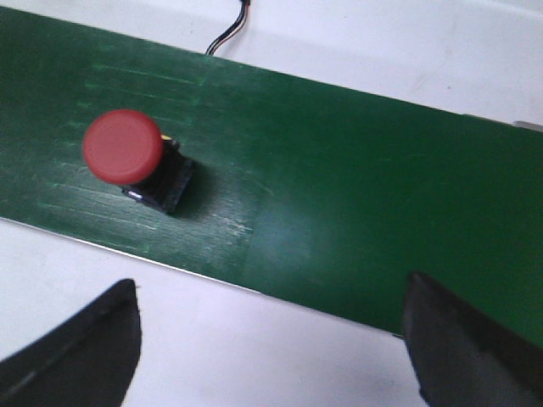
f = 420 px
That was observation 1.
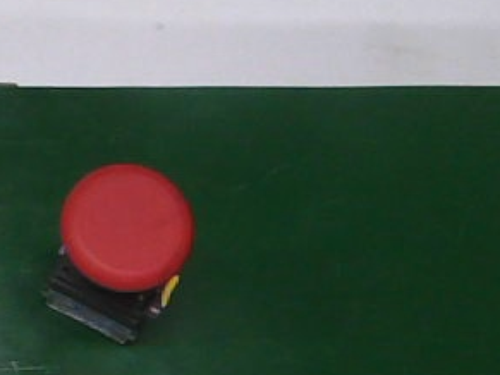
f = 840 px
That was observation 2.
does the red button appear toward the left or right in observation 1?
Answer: Left
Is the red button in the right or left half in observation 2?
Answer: Left
